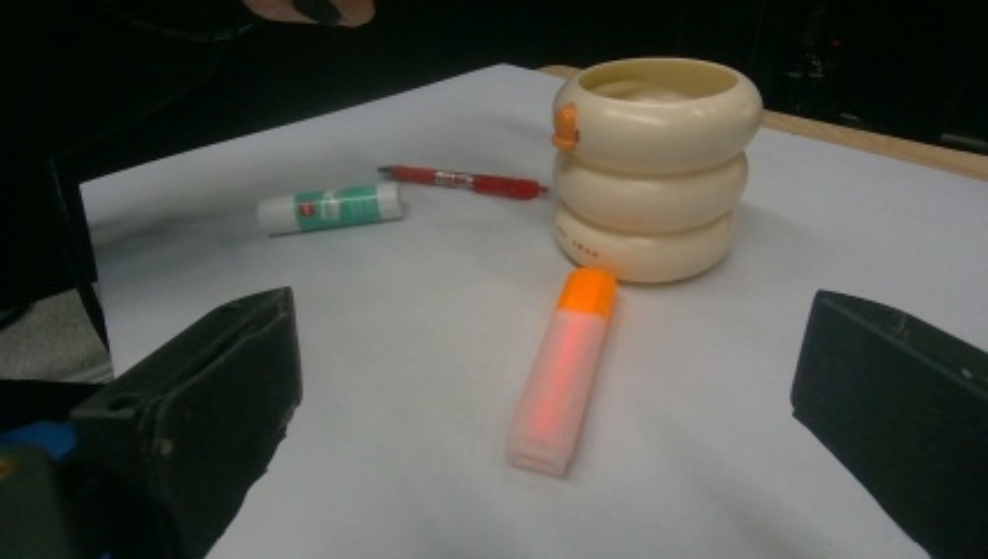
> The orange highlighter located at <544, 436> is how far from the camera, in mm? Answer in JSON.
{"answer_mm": 188}
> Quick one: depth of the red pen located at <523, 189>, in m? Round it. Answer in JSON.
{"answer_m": 0.37}
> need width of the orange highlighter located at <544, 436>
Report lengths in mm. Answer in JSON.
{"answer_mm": 26}
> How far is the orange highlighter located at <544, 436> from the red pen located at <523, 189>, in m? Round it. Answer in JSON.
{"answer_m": 0.22}
